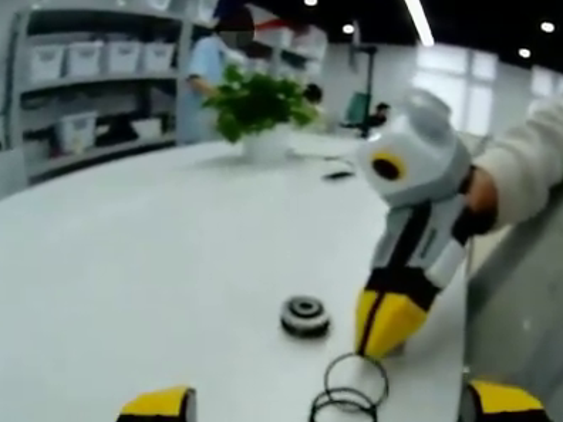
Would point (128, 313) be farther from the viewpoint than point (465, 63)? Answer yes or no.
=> no
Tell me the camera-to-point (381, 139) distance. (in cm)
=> roughly 20.6 cm
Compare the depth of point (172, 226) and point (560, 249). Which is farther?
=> point (172, 226)
